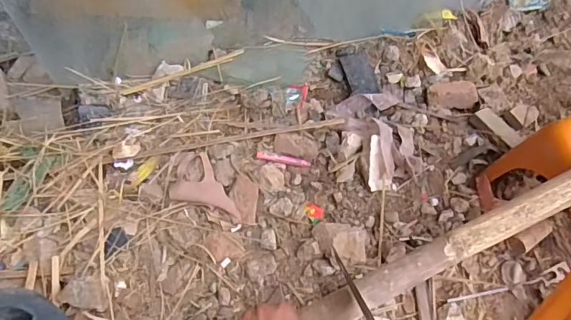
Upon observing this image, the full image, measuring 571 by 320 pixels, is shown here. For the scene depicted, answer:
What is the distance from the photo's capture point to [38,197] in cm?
73.4

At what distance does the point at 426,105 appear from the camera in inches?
36.01

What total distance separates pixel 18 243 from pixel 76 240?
8.7 cm

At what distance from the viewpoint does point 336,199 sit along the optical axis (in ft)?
2.601

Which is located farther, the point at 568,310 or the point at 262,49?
the point at 262,49

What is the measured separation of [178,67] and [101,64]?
139 millimetres

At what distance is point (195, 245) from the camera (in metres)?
0.714

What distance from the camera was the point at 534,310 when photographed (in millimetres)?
717

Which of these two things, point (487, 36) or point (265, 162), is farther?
point (487, 36)

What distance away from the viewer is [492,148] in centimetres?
82.8

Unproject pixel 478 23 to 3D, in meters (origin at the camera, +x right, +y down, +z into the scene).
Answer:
(0.416, -0.295, 0.989)

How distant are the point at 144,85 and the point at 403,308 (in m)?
0.601

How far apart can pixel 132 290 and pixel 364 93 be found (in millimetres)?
562

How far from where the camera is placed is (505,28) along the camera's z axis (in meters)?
1.031

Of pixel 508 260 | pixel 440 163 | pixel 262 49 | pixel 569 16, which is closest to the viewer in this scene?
pixel 508 260

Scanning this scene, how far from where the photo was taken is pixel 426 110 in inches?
35.72

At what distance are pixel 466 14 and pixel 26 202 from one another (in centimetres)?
92.7

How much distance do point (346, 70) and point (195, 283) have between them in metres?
0.514

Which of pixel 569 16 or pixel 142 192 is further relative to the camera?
pixel 569 16

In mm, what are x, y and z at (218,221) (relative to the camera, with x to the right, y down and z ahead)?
(-107, 99, 741)

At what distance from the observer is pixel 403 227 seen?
756mm

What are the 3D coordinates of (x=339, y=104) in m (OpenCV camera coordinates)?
(0.108, -0.112, 0.926)

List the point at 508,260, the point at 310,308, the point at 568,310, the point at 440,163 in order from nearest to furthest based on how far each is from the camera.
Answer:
the point at 310,308 → the point at 568,310 → the point at 508,260 → the point at 440,163
